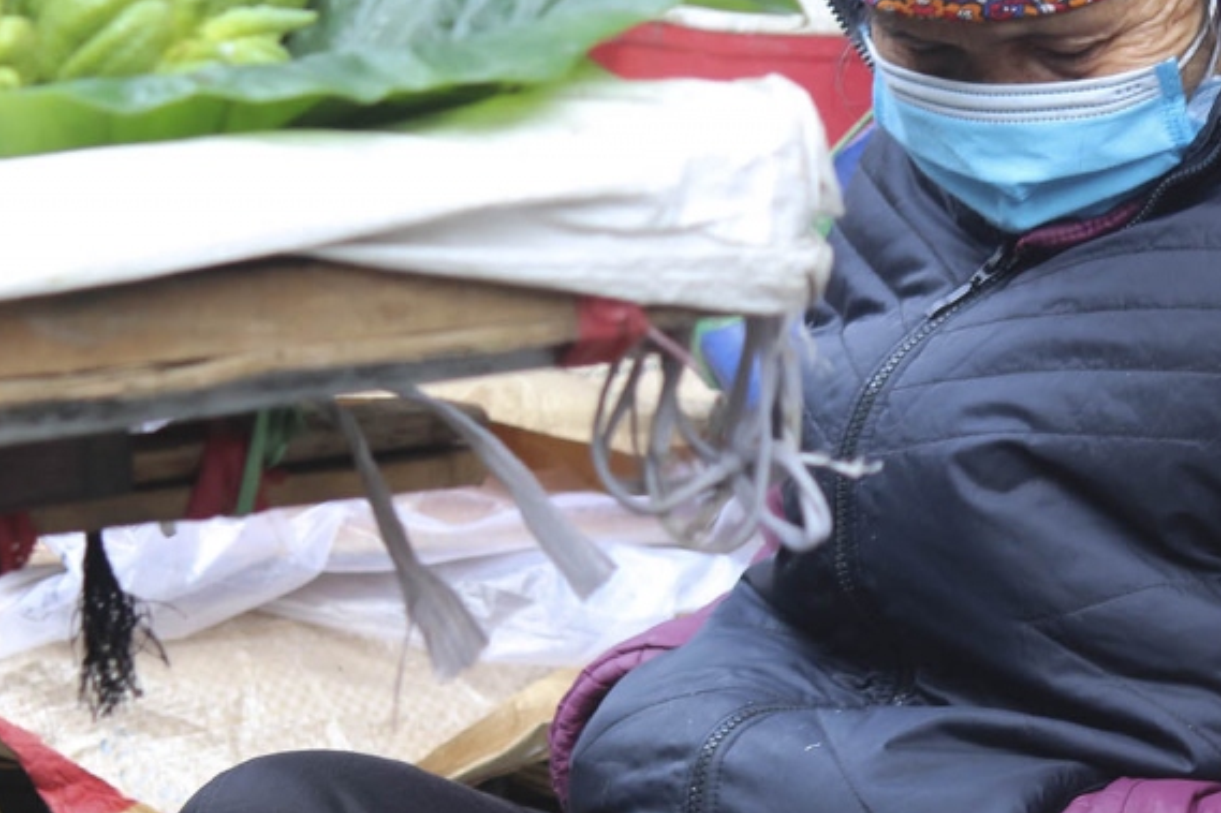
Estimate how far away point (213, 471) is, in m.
2.555
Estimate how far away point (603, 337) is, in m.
2.482
